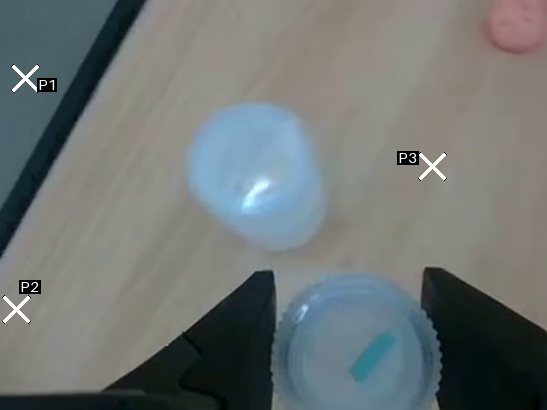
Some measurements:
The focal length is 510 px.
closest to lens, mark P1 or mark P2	Mark P2.
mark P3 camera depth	18 cm.
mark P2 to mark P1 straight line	126 cm.
